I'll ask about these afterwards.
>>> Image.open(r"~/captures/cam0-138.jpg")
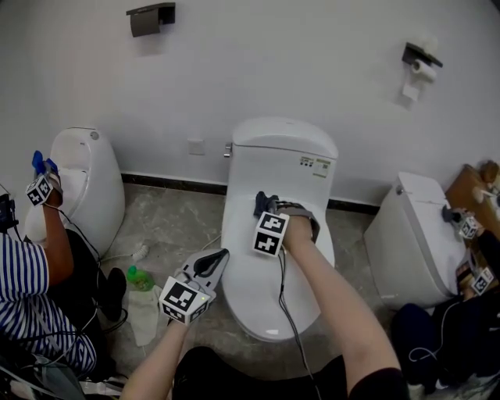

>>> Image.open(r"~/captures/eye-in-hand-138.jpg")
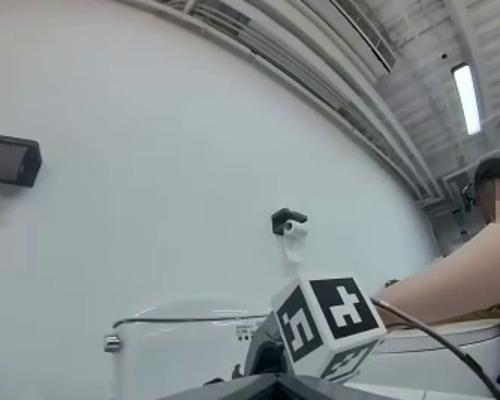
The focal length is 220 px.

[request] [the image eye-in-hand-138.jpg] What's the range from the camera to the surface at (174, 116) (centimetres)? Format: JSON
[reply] {"estimate_cm": 109}
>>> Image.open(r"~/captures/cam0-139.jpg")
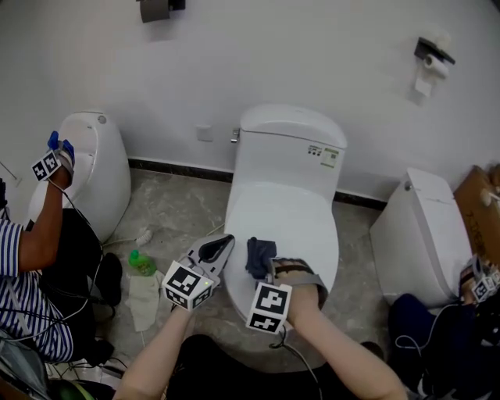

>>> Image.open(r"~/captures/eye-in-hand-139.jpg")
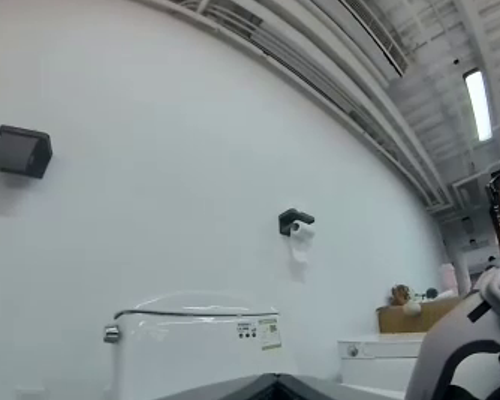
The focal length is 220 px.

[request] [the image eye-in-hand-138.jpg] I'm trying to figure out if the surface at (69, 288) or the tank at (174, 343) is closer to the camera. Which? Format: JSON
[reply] {"estimate": "tank at (174, 343)"}
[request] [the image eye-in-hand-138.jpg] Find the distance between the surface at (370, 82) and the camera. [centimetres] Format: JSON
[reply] {"estimate_cm": 219}
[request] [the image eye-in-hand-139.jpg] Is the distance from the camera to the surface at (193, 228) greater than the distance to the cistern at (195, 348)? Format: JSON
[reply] {"estimate": true}
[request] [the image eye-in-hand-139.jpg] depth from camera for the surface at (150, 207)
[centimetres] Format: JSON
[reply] {"estimate_cm": 80}
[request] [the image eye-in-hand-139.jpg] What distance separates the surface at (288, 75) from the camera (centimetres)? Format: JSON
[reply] {"estimate_cm": 193}
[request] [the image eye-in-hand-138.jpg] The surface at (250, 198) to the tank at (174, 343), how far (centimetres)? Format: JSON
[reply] {"estimate_cm": 82}
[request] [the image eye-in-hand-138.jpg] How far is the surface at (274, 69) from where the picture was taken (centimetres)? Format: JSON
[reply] {"estimate_cm": 195}
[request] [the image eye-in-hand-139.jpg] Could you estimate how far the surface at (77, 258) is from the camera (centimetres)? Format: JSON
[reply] {"estimate_cm": 59}
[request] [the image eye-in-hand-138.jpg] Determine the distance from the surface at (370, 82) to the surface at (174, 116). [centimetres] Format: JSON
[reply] {"estimate_cm": 210}
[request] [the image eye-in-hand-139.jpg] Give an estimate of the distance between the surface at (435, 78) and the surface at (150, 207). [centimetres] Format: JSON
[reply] {"estimate_cm": 300}
